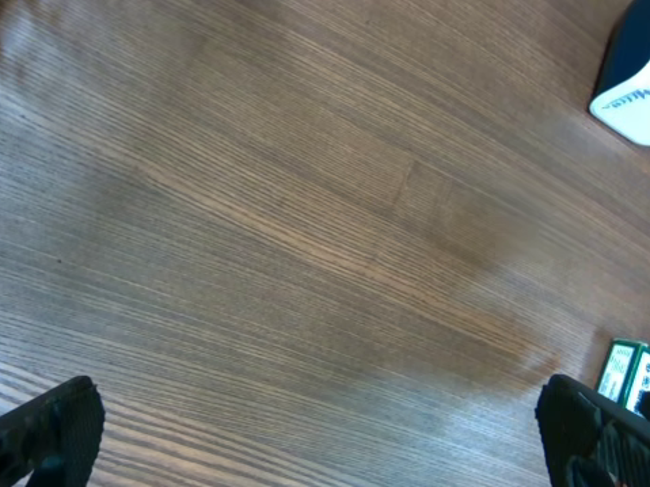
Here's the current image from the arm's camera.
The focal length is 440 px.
1. How much do the fingers need to go left or right to get in line with the small green-and-white cardboard box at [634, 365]? Report lengths in millimeters. No need to be exact. Use signs: + is left.
-255
2. Compute the distance along the gripper's forward axis from the finger tips to the small green-and-white cardboard box. Report lengths in millimeters. No need to be exact.
207
